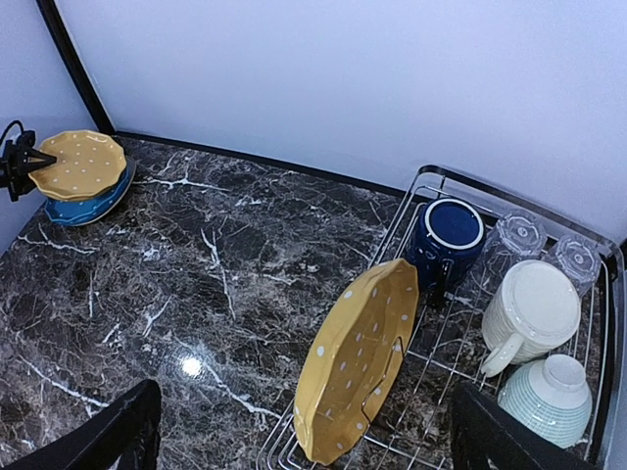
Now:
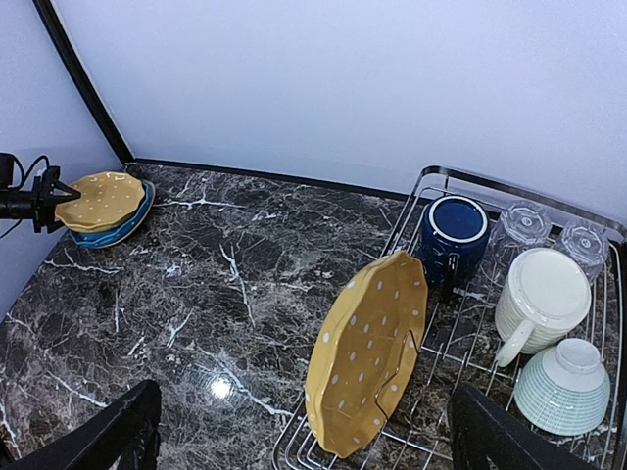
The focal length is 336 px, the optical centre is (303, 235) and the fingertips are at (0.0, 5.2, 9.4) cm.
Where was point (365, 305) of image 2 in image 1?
[361, 316]
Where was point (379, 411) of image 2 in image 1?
[362, 416]
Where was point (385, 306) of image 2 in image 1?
[377, 313]
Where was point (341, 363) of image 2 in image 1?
[334, 374]
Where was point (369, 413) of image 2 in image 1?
[353, 418]
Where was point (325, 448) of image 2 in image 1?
[312, 459]
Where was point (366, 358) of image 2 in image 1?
[355, 366]
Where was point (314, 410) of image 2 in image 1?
[304, 423]
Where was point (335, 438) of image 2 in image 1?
[320, 445]
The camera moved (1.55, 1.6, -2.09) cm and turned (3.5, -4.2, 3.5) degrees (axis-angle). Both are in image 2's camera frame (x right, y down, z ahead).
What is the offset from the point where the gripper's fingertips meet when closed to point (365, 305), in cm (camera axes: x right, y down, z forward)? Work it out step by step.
In image 1: (361, 316)
Lens distortion: small
With the camera's turn undone = (361, 316) rotated by (-3.5, 4.2, -3.5) degrees = (394, 335)
Shift in y = 335 - 305 = 30 px
Pixels from centre = 335 - 235 = 100 px
Depth = (focal length * move down - pixels from centre * move ahead) / shift = (336 * 1.6 - 100 * (-2.09)) / 30 = (537.6 - (-209)) / 30 = 746.6 / 30 = 24.9 cm
Right of the camera ~ 4.7 cm
Down from the camera ~ 5.3 cm
From the fingertips = (right, down, depth) - fingertips = (4.7, 5.3, 24.9) - (0.0, 5.2, 9.4) = (4.7, 0.1, 15.5) cm
Between the fingers? no
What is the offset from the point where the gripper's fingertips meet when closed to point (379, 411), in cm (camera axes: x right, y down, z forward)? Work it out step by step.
In image 1: (362, 416)
Lens distortion: large, but it has little effect on this depth
With the camera's turn undone = (362, 416) rotated by (-3.5, 4.2, -3.5) degrees = (403, 442)
Shift in y = 442 - 411 = 31 px
Pixels from centre = 442 - 235 = 207 px
Depth = (focal length * move down - pixels from centre * move ahead) / shift = (336 * 1.6 - 207 * (-2.09)) / 31 = (537.6 - (-432.63)) / 31 = 970.23 / 31 = 31.3 cm
Right of the camera ~ 7.9 cm
Down from the camera ~ 18.5 cm
From the fingertips = (right, down, depth) - fingertips = (7.9, 18.5, 31.3) - (0.0, 5.2, 9.4) = (7.9, 13.3, 21.9) cm
Between the fingers? no
